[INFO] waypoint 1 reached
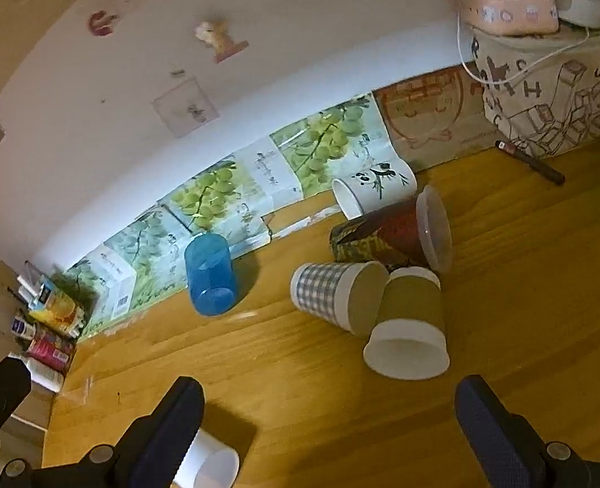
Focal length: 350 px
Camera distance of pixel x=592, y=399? 0.188 m
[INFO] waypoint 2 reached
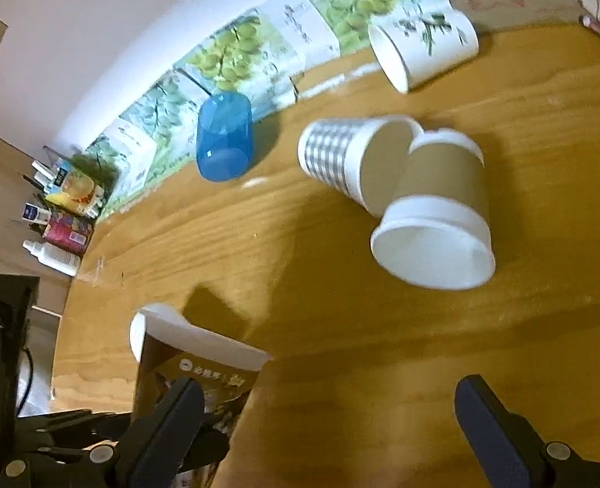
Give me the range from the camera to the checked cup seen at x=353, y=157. 0.212 m
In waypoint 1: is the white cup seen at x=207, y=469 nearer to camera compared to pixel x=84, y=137 Yes
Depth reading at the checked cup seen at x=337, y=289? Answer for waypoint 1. 0.306 m
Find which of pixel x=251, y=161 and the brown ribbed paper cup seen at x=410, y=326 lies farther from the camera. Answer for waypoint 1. Pixel x=251, y=161
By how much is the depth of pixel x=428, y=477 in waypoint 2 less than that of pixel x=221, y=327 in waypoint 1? 0.271 m
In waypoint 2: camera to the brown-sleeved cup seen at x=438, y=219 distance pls 0.160 m
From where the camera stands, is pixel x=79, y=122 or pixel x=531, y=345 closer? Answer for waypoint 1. Pixel x=531, y=345
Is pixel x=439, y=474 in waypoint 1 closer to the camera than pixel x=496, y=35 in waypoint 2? Yes
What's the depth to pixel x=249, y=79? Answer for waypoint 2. 0.468 m
